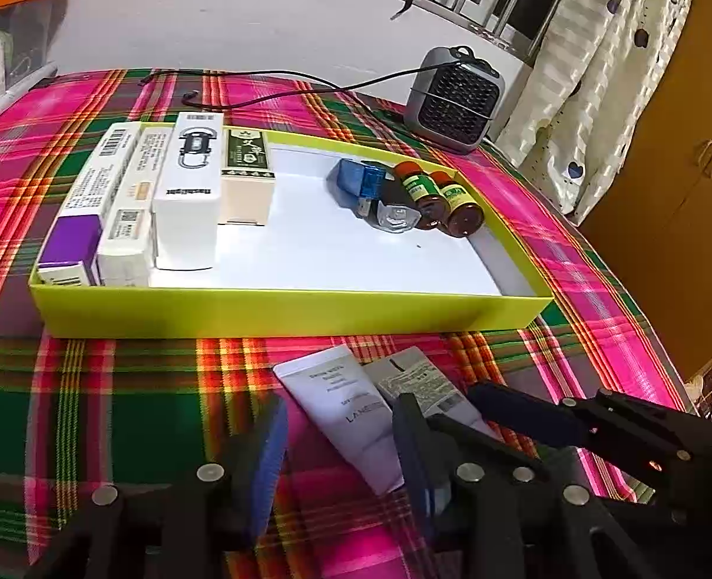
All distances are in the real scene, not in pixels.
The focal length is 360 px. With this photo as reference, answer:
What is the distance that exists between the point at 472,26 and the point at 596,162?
45.0 centimetres

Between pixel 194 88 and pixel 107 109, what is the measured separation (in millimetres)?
117

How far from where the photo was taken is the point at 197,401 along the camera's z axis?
5.06 inches

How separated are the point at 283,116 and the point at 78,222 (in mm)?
282

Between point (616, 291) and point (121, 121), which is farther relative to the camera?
point (616, 291)

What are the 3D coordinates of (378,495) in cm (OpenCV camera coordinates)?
(0.9, 8.0, 12.5)

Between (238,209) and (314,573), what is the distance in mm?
179

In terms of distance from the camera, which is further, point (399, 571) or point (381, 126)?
point (381, 126)

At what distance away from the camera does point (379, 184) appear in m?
0.233

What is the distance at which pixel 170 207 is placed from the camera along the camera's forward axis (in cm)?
13.7

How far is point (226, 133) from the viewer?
0.700 feet

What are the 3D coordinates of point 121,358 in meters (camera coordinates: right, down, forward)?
(-0.098, 0.028, 0.127)

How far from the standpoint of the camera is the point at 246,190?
184 millimetres

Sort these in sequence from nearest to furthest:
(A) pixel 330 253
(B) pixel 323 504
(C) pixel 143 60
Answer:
(B) pixel 323 504, (A) pixel 330 253, (C) pixel 143 60

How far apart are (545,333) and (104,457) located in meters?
0.274

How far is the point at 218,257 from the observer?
0.179 metres

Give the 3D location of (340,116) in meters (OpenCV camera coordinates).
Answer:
(-0.018, -0.214, 0.413)

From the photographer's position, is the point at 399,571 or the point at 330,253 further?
the point at 330,253

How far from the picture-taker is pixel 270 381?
0.146 meters

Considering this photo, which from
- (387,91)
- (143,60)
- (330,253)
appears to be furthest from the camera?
(387,91)

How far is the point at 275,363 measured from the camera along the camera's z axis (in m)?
0.153

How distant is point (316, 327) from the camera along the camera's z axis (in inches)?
6.42

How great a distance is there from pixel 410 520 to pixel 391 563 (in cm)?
2.0
